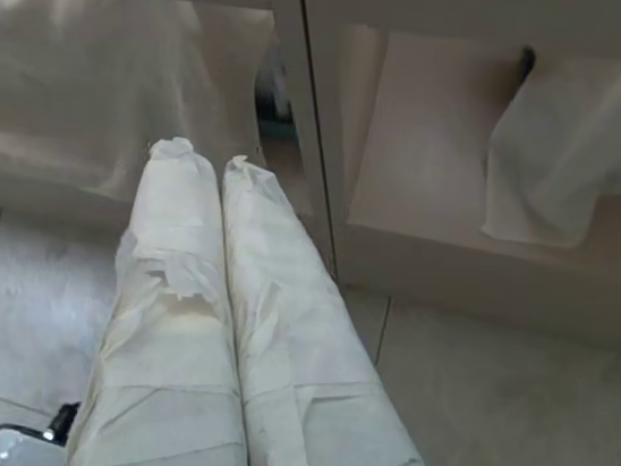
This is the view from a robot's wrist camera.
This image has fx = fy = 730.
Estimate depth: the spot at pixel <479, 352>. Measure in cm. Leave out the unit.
107.5

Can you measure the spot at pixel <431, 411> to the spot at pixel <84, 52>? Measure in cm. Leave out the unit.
69.4

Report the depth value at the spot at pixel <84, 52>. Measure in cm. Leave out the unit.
64.3

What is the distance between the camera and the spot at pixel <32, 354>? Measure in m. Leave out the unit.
1.063

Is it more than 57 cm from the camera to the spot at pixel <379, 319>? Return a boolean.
true

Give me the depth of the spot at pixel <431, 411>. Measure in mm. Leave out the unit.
1071

